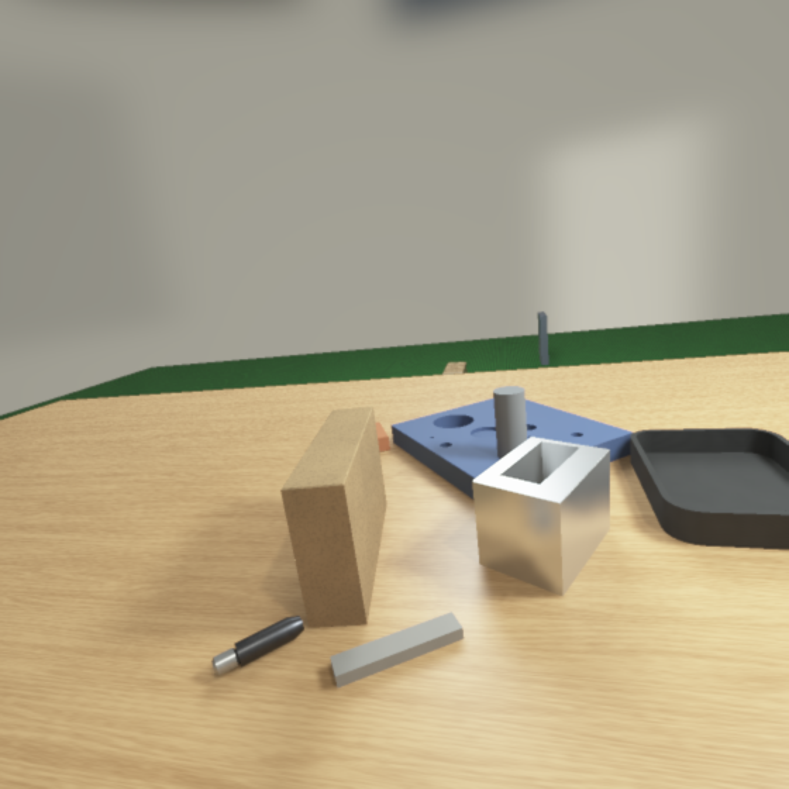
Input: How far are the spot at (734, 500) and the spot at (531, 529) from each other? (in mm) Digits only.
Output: 198
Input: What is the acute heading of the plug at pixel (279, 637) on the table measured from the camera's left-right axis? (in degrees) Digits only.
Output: 32
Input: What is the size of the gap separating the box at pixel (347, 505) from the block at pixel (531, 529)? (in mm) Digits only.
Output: 76
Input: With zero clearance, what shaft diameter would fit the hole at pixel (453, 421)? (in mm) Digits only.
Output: 50
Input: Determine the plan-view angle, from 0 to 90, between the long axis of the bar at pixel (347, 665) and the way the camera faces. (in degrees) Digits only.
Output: 73
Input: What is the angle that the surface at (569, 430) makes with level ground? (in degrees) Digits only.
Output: 2
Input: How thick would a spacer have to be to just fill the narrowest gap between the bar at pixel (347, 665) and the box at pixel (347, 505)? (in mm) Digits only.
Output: 22
